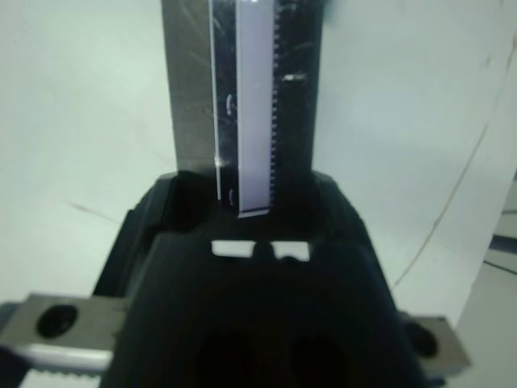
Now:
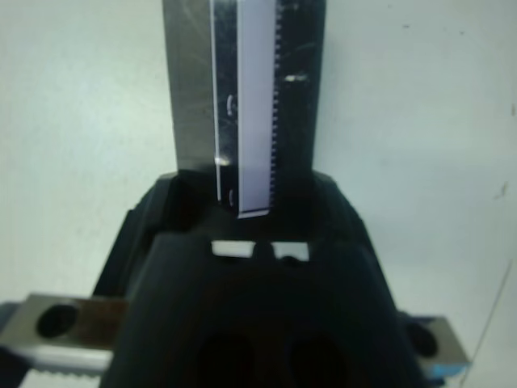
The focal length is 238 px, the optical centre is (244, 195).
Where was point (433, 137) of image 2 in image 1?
[439, 16]
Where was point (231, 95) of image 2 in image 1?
moved
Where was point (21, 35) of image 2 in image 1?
out of view
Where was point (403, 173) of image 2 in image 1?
[414, 36]
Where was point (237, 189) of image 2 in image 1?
moved
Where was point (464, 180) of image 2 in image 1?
[458, 56]
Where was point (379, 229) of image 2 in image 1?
[390, 77]
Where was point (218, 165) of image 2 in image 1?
moved
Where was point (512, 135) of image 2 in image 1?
[496, 34]
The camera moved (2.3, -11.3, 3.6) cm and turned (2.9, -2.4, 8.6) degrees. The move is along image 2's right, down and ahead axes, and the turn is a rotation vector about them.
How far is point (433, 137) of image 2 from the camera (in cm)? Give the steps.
Match in image 1: (439, 16)
Lens distortion: too large to triangulate
Depth by eye ≈ 13.6 cm
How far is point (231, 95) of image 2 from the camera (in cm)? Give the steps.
Match in image 1: it moved, so can't triangulate
Depth by eye ≈ 8.5 cm
